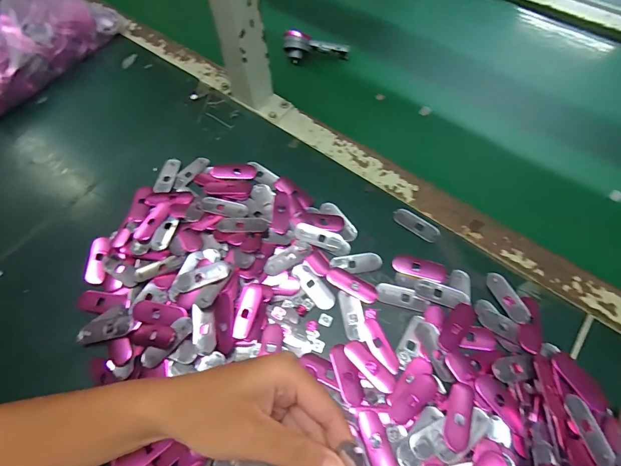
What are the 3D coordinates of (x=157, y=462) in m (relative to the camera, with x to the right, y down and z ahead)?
(-0.117, 0.175, 0.269)

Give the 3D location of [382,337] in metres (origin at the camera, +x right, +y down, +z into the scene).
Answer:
(0.064, 0.093, 0.314)

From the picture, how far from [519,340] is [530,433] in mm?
72

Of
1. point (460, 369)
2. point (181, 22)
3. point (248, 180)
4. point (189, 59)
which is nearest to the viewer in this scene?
point (460, 369)

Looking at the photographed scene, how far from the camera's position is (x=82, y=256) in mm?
362

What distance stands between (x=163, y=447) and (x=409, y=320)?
22.8cm

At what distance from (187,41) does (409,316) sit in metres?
1.02

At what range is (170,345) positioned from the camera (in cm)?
29.8

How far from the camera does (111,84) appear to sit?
1.585 feet

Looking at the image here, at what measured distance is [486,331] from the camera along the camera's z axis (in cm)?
31.3

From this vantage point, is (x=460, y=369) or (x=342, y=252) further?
(x=342, y=252)

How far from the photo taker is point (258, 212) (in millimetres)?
373

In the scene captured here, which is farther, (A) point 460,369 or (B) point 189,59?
(B) point 189,59

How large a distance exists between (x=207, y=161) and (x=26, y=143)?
24.0 centimetres

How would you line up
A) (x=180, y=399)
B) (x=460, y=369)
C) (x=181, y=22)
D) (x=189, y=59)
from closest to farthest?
(x=180, y=399) → (x=460, y=369) → (x=189, y=59) → (x=181, y=22)

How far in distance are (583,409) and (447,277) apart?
14.0 centimetres

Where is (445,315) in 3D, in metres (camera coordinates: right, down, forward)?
(0.124, 0.076, 0.322)

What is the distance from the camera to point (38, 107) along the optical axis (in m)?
0.47

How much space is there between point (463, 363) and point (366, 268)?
117 millimetres

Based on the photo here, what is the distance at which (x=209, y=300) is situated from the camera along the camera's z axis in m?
0.31

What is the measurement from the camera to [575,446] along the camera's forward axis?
266 millimetres

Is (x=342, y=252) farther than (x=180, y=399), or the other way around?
(x=342, y=252)

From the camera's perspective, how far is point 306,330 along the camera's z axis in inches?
12.53
